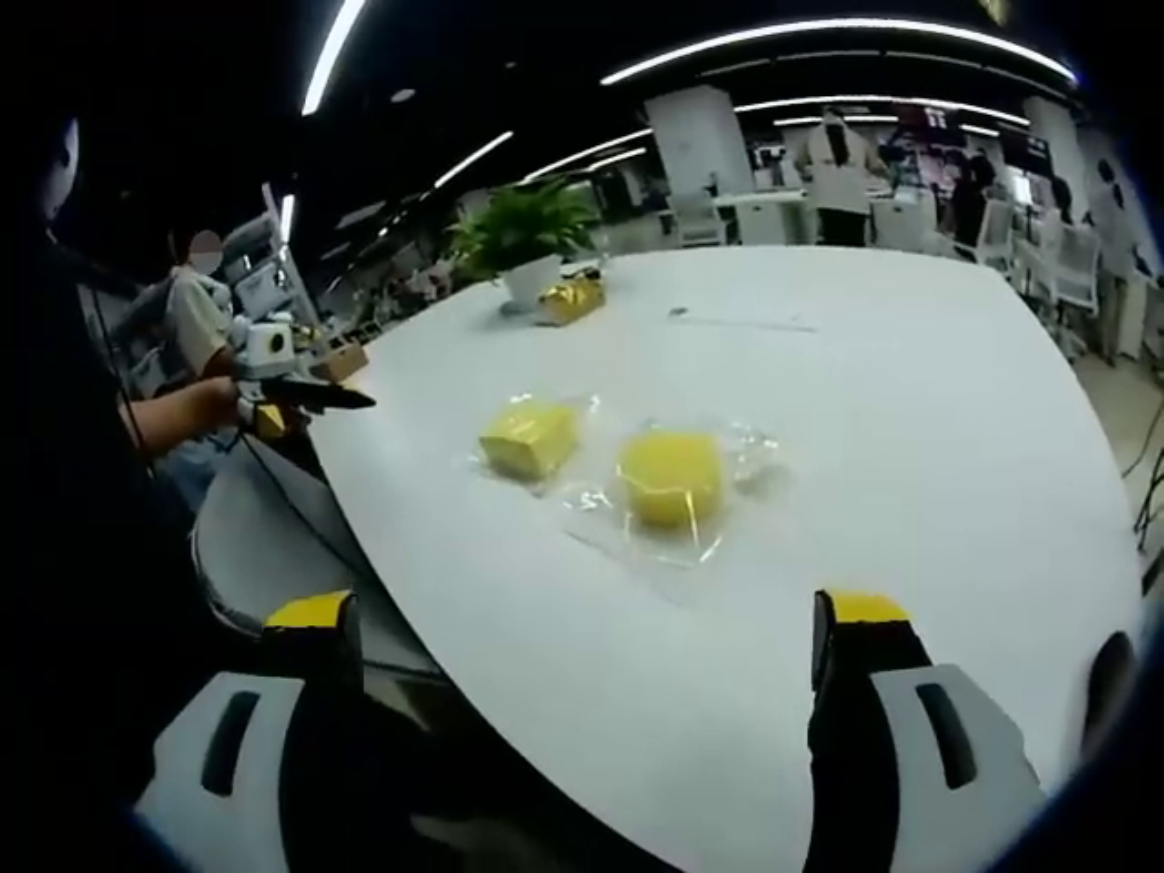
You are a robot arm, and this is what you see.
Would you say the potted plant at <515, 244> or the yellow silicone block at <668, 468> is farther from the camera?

The potted plant.

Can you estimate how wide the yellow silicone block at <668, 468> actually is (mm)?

About 71 millimetres.

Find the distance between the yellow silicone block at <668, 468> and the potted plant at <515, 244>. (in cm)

About 75.1 centimetres.

